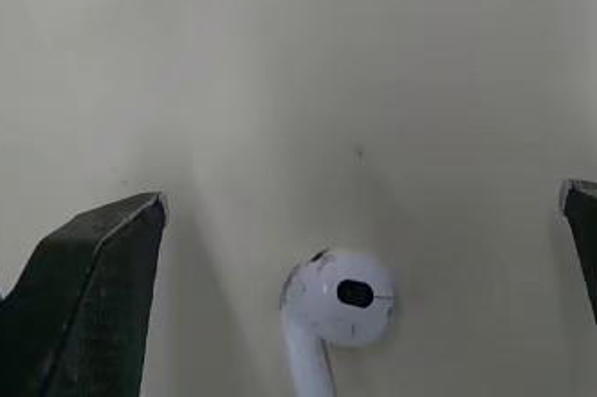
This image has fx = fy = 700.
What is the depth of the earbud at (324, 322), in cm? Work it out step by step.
True span ≈ 2.4 cm
Edges: (291, 370), (370, 256)
Span in pixels = √((370 - 291)² + (370 - 256)²) = 139 px
Distance from the camera = focal length · true span / span in pixels = 700 · 2.4 / 139 = 12.1 cm
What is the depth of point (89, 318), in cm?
7.0
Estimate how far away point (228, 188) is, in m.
0.117
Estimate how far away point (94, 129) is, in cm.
11.4
